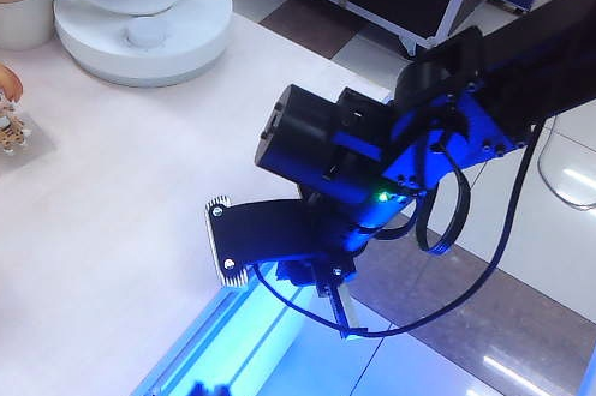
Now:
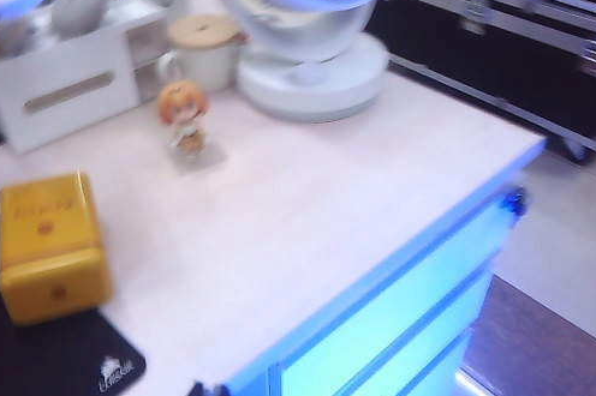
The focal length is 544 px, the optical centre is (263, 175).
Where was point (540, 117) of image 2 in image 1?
[377, 15]
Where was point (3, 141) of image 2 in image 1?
out of view
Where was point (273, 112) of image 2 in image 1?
[106, 77]
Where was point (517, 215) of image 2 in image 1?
hidden
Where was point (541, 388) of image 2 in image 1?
[383, 280]
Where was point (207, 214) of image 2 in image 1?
[40, 227]
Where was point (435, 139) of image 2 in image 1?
hidden
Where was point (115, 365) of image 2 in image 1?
out of view
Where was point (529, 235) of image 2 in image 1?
hidden
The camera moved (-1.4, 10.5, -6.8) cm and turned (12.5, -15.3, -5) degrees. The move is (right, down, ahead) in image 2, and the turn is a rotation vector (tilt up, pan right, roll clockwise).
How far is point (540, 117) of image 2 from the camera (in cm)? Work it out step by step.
Match in image 1: (377, 15)
Lens distortion: small
Without the rotation = (377, 15) rotated by (-12.5, 15.3, 5) degrees = (544, 147)
Shift in y = 147 - 117 = 30 px
Pixels from centre = 147 - 175 = -28 px
Depth = (focal length * move down - pixels from centre * move ahead) / shift = (544 * 10.5 - (-28) * (-6.8)) / 30 = (5712 - 190.4) / 30 = 5521.6 / 30 = 184.1 cm
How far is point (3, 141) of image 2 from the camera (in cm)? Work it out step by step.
Match in image 1: out of view, so can't triangulate
Estimated depth ≈ 70.7 cm
